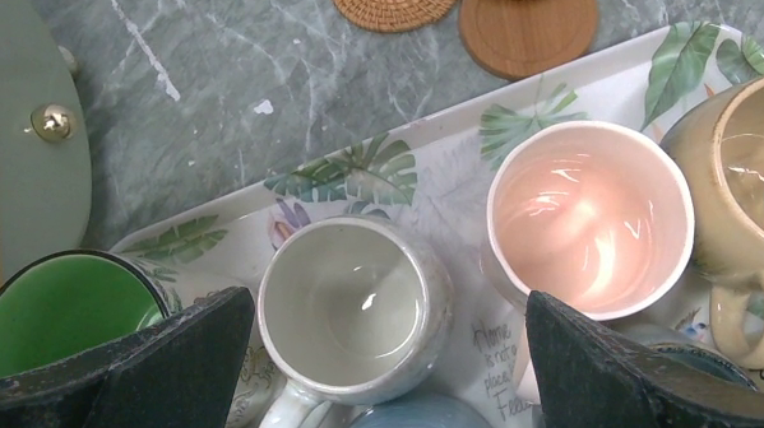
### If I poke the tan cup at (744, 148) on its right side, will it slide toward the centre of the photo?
Yes

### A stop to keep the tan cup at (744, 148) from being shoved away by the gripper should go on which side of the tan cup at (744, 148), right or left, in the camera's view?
Right

